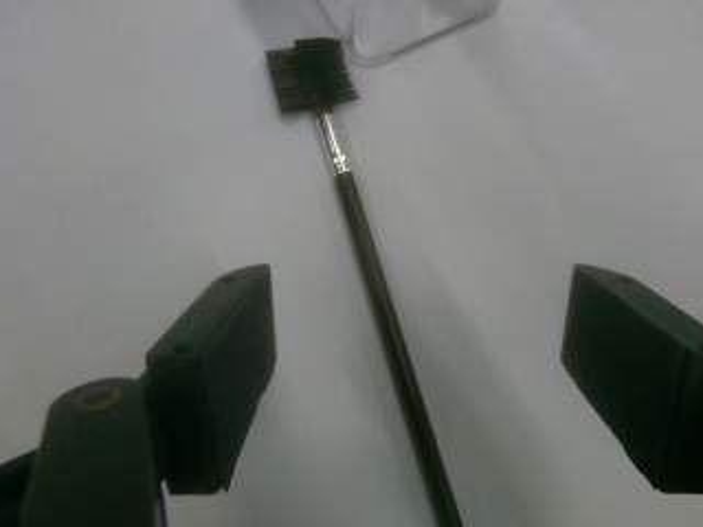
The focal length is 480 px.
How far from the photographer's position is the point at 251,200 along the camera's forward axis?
14.6 centimetres

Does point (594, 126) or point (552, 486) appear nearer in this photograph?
point (552, 486)

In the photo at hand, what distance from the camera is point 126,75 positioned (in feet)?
0.505

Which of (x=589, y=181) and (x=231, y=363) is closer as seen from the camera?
(x=231, y=363)

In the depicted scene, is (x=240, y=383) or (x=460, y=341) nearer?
(x=240, y=383)

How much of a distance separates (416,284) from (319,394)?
0.042m

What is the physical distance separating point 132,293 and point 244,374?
0.073 meters

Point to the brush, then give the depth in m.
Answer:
(374,297), 0.139 m

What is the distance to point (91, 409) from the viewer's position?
6.3 cm

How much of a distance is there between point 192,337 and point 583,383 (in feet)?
0.236

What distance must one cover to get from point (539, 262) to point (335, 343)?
0.067 metres

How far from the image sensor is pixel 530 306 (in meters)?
0.141

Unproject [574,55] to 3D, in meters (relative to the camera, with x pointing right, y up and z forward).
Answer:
(0.078, 0.073, 0.162)

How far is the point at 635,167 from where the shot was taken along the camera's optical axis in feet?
0.502

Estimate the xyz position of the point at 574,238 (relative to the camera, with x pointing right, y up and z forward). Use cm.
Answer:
(7.0, 0.8, 14.7)

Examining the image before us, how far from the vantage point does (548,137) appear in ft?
0.507

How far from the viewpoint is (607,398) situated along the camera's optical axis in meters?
0.082

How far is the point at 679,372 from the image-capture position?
66 millimetres
